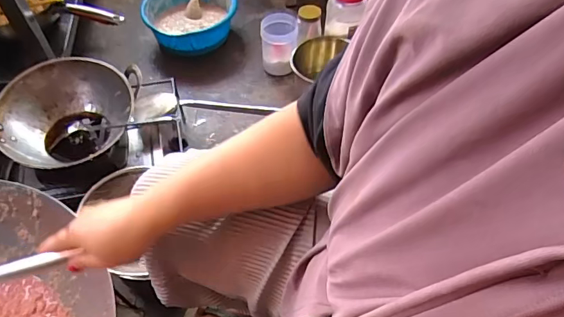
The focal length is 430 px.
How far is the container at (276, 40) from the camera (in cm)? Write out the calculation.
Endpoints: (279, 11), (279, 77)
Real span ≈ 18.2 cm
Span in pixels = 77 - 11 = 66 px
Distance from the camera = focal length · real span / span in pixels = 430 · 18.2 / 66 = 118.6 cm
